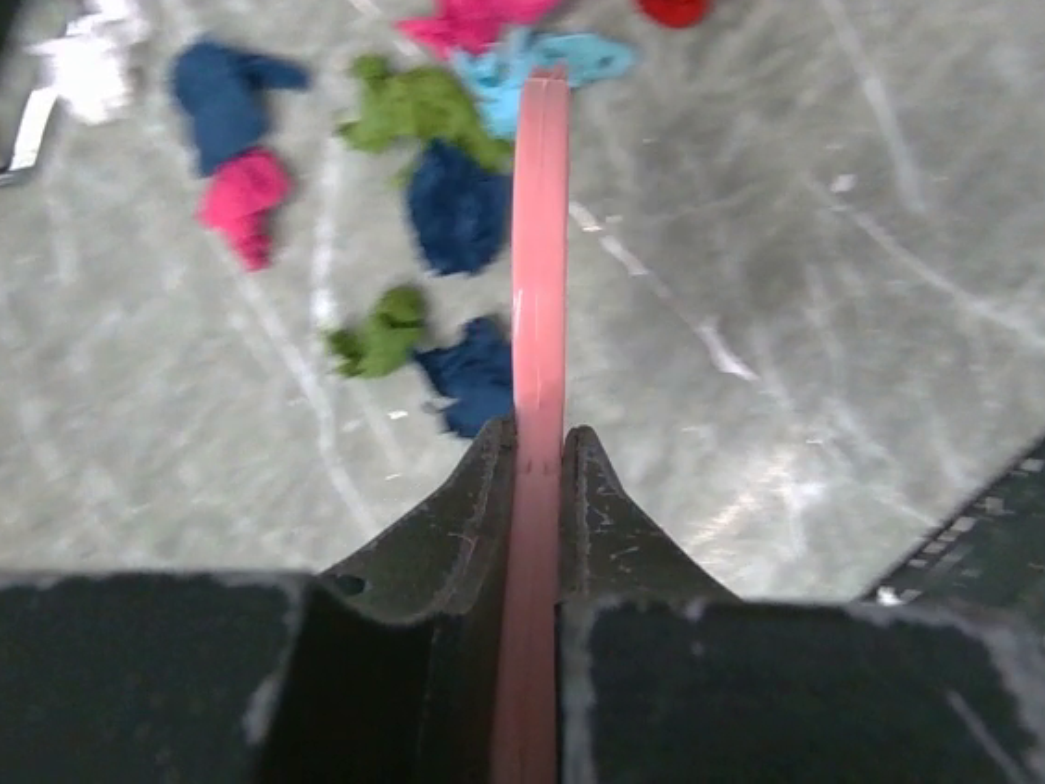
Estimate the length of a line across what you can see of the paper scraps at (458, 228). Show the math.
Physical size ≈ 5.3 cm
Edges: (458, 149), (458, 273)
Apparent size = 273 − 149 = 124 px
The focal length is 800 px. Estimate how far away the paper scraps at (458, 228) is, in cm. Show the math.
Distance = focal length × physical size ÷ apparent size = 800 × 5.3 ÷ 124 = 34.2 cm
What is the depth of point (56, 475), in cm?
39.9
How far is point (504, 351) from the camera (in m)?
0.353
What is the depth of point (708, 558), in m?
0.359
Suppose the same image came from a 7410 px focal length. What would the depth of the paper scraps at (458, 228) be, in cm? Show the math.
Distance = focal length × physical size ÷ apparent size = 7410 × 5.3 ÷ 124 = 316.7 cm
